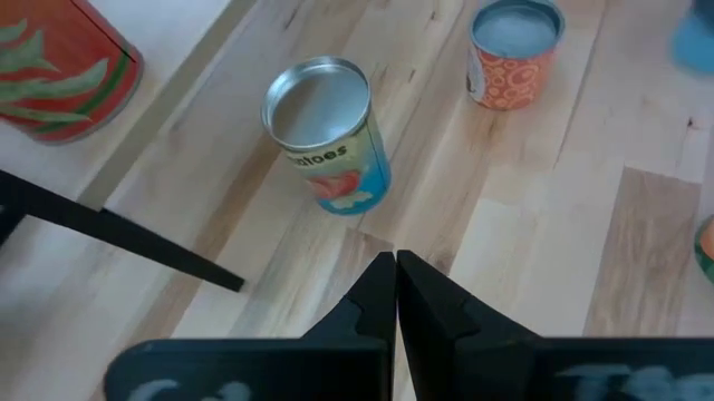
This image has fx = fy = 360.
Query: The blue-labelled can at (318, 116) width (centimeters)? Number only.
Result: 5.7
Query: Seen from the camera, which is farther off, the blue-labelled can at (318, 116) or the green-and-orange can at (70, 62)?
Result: blue-labelled can
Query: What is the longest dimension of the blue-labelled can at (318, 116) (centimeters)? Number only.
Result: 11.3
